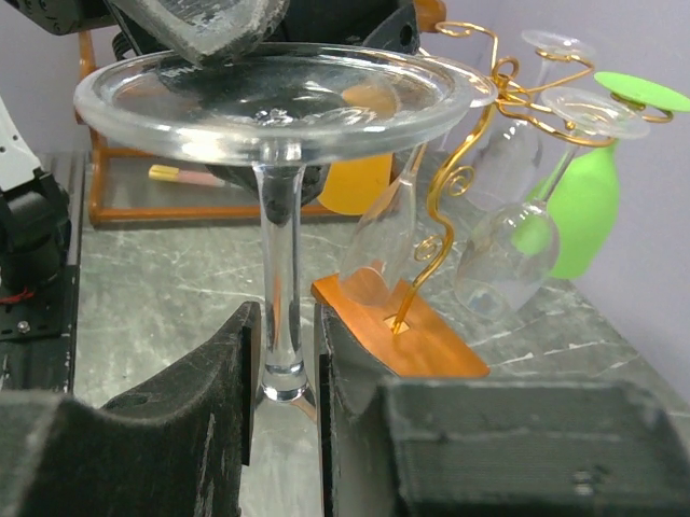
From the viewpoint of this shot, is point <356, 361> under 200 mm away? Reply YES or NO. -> YES.
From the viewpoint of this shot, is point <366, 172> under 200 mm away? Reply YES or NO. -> NO.
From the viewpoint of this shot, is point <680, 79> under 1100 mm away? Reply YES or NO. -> YES.
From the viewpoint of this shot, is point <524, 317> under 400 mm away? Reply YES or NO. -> NO.
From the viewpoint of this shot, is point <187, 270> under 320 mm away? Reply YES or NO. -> NO.
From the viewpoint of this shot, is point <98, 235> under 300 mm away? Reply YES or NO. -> NO.
